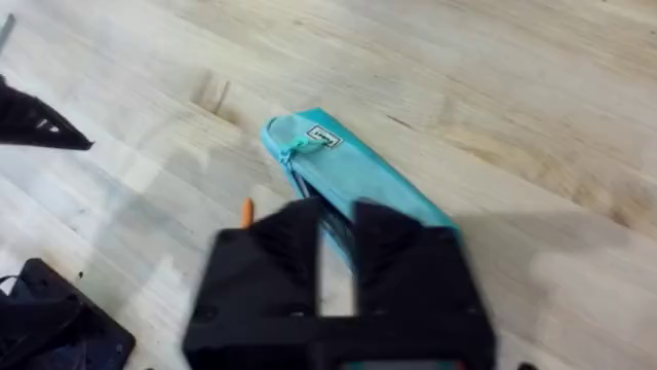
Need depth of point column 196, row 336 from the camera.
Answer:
approximately 0.114 meters
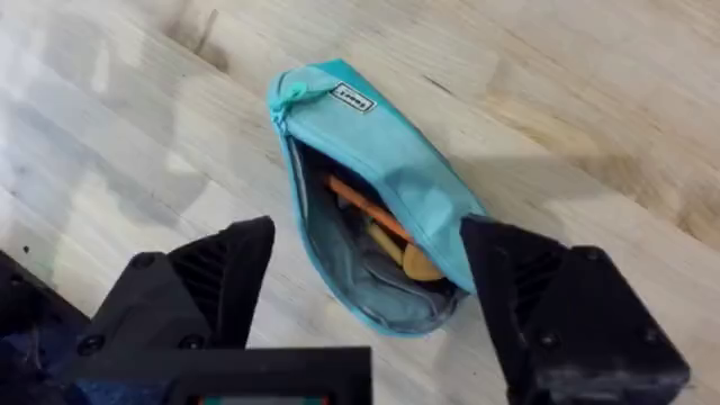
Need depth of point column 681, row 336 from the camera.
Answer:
approximately 0.325 meters
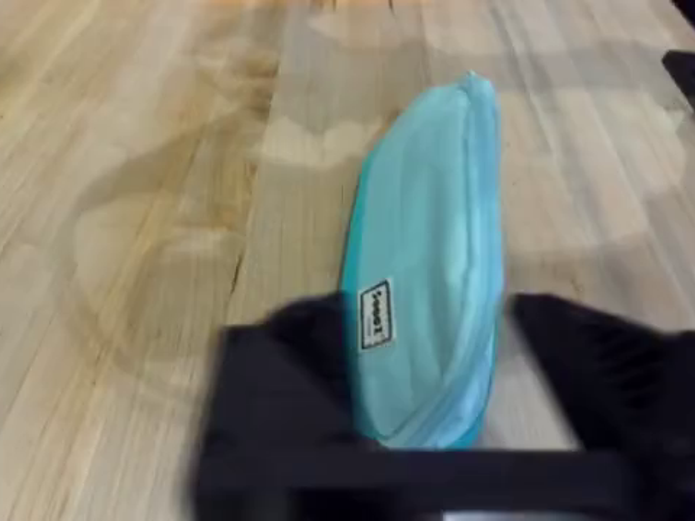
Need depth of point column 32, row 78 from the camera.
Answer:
approximately 0.406 meters
